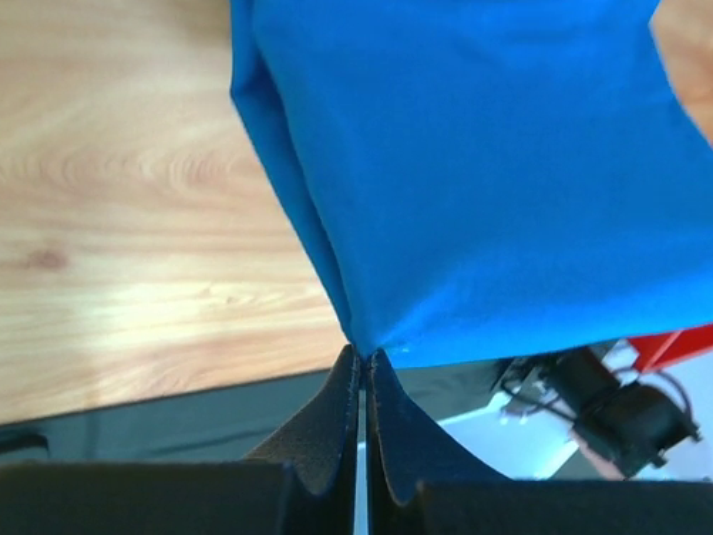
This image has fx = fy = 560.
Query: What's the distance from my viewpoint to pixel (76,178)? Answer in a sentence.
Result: The depth at pixel (76,178) is 9 in.
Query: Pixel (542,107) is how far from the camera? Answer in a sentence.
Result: Pixel (542,107) sits 9 in from the camera.
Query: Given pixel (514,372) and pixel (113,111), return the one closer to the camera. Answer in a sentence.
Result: Looking at pixel (514,372) and pixel (113,111), the camera sits closer to pixel (113,111).
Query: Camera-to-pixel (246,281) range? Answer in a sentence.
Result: The camera's distance to pixel (246,281) comes out to 13 in.
